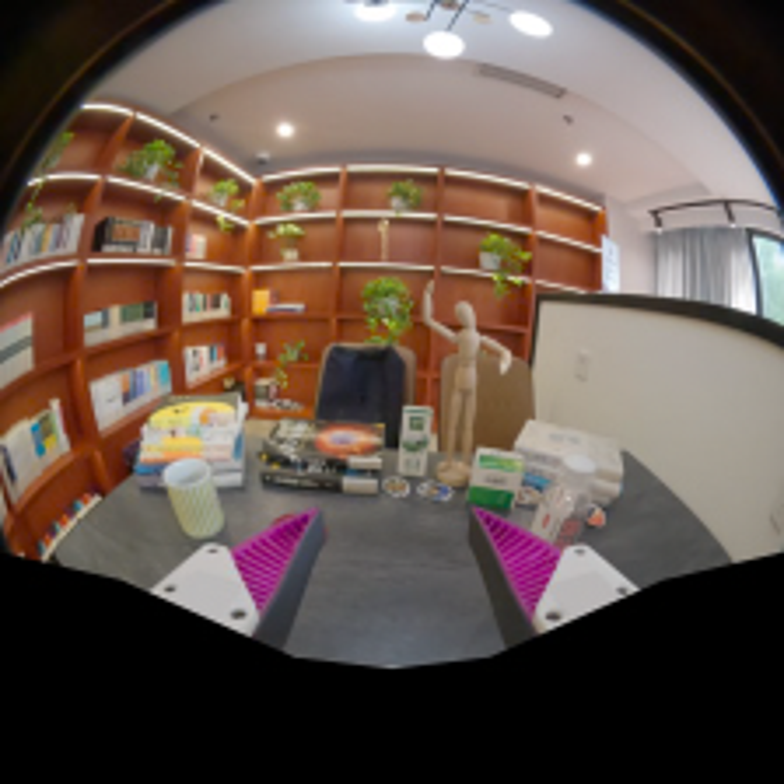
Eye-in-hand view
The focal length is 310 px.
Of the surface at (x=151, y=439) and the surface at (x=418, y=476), the surface at (x=151, y=439) is higher.
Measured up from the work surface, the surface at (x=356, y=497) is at 0.0 cm.
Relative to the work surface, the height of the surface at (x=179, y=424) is 9.7 cm.
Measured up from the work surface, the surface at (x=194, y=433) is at 8.2 cm.
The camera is 32.3 cm above the work surface.
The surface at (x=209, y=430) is 8.4 cm above the work surface.
